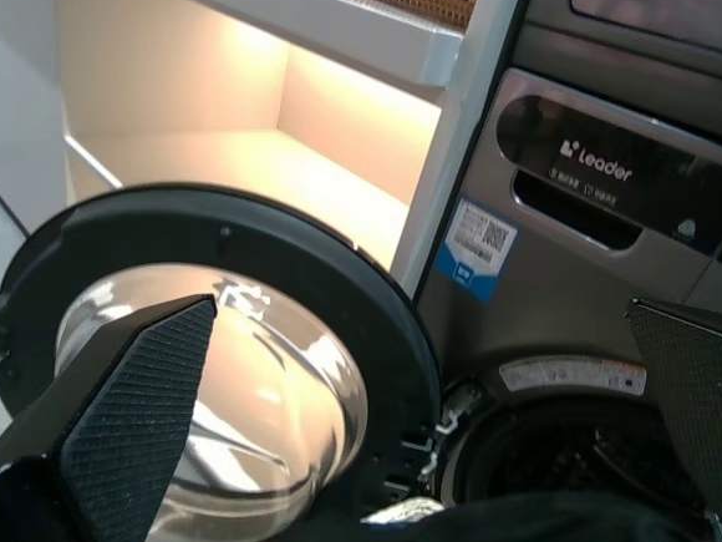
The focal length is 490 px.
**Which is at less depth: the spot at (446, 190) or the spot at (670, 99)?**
The spot at (670, 99)

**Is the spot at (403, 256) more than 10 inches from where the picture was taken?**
Yep

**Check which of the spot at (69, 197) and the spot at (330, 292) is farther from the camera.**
The spot at (69, 197)

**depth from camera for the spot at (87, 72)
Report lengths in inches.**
34.1 inches

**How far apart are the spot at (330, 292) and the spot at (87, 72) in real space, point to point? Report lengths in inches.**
30.0 inches

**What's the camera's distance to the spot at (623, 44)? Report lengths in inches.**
12.2 inches

